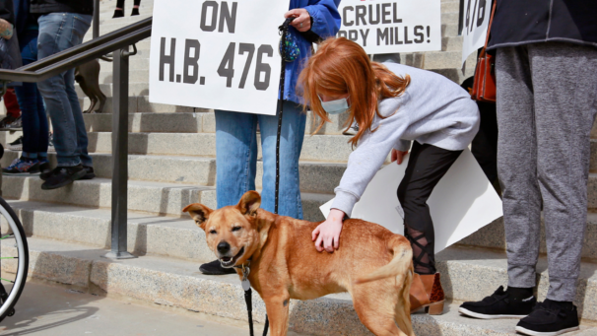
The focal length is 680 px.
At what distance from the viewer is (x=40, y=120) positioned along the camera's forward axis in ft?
19.2

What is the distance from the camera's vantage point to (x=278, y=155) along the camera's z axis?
3392 millimetres

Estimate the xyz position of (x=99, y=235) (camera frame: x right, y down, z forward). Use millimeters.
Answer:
(-1452, 493, 4851)

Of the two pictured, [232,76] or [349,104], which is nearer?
[349,104]

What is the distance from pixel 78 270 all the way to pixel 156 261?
0.54 m

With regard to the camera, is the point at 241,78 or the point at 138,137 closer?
the point at 241,78

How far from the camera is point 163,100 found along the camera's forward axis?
12.6 feet

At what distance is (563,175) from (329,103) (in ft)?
3.23

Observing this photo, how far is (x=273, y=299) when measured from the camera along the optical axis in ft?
9.26

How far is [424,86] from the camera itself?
310cm

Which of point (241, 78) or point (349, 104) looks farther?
point (241, 78)

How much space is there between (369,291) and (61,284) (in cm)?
261

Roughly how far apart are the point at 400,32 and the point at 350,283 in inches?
143

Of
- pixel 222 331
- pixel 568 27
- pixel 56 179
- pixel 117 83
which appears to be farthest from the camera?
pixel 56 179

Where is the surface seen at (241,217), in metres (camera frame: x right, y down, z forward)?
(-0.23, 0.20, 2.74)

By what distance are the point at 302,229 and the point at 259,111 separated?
2.92 feet

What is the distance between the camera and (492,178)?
3633 millimetres

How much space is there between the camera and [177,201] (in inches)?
198

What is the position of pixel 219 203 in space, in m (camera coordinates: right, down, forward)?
(-0.44, 0.20, 3.78)

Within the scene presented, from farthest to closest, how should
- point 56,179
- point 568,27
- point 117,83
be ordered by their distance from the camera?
1. point 56,179
2. point 117,83
3. point 568,27

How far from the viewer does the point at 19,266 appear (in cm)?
335

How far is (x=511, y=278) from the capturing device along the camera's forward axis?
3.14 m

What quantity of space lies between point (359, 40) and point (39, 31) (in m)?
2.76
